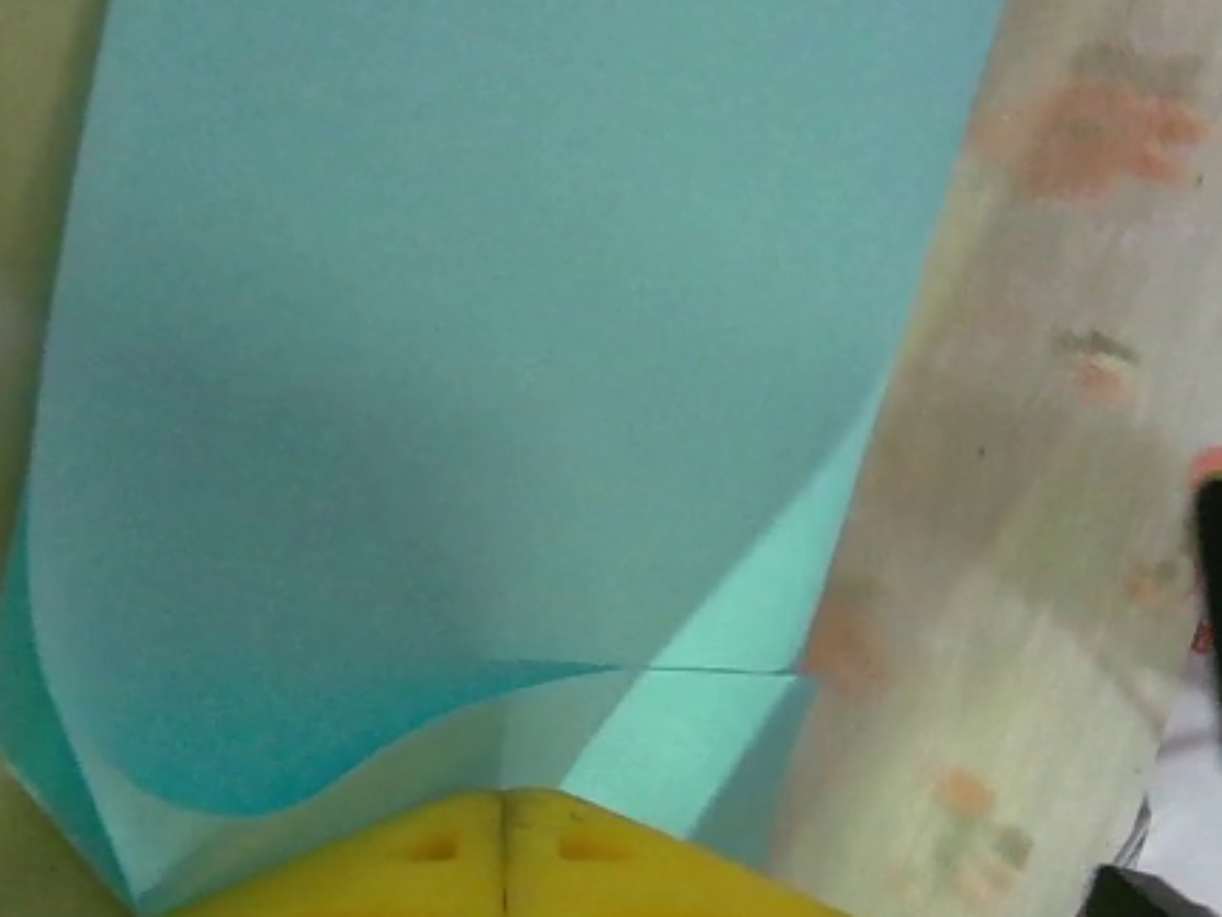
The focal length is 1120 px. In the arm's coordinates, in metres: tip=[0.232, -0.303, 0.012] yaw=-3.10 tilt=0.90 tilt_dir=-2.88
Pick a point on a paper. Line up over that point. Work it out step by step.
Paper: at (538, 80)
Where the gripper would land: (500, 777)
Offset right in the image ≈ 0.003 m
Offset up in the image ≈ 0.057 m
Image right, in the arm's axes = (cos(yaw), sin(yaw)) = (cos(-3.10), sin(-3.10)) = (-0.999, -0.042)
Image up, in the arm's axes = (-sin(yaw), cos(yaw)) = (0.042, -0.999)
Move = offset right × image right + offset up × image up = 0.003 × (-0.999, -0.042) + 0.057 × (0.042, -0.999) = (-0.001, -0.057) m
New position = tip + move = (0.232, -0.303) + (-0.001, -0.057) = (0.231, -0.360) m
Distance to move = √((-0.001)² + (-0.057)²) = 0.057 m
Lined up before moving (within 0.02 m)? 0.057 ≥ 0.02, so no
